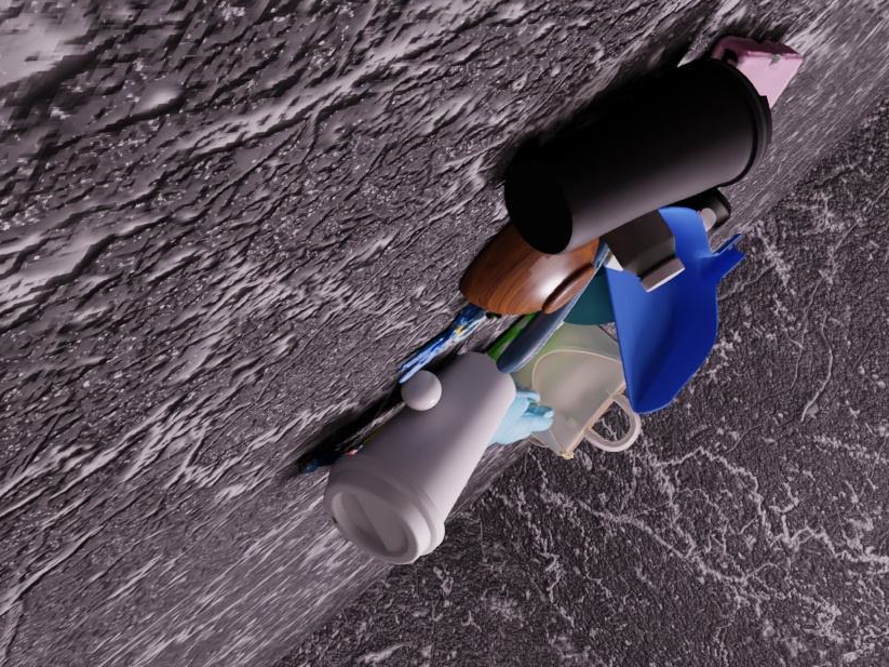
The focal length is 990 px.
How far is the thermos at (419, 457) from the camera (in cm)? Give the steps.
Edge pixels: (344, 536), (515, 385)
Real span parallel to the image plane ≈ 24.0 cm
Span in pixels = √((515 − 344)² + (536 − 385)²) = 228 px
Distance = focal length × real span / span in pixels = 990 × 24.0 / 228 = 104.2 cm
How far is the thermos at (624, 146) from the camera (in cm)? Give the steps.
Edge pixels: (506, 209), (766, 101)
Real span parallel to the image plane ≈ 21.5 cm
Span in pixels = √((766 − 506)² + (209 − 101)²) = 282 px
Distance = focal length × real span / span in pixels = 990 × 21.5 / 282 = 75.5 cm
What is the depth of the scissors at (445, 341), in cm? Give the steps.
Edge pixels: (398, 383), (481, 308)
Real span parallel to the image plane ≈ 11.0 cm
Span in pixels = √((481 − 398)² + (383 − 308)²) = 112 px
Distance = focal length × real span / span in pixels = 990 × 11.0 / 112 = 97.2 cm
